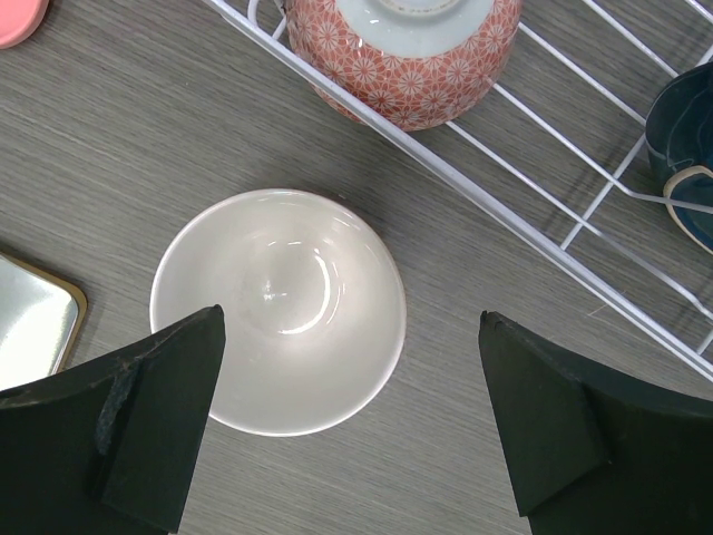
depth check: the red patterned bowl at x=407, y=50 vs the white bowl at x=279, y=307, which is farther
The white bowl

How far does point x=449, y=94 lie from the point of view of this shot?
19.6 cm

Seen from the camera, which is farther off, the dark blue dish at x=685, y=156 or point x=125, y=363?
The dark blue dish at x=685, y=156

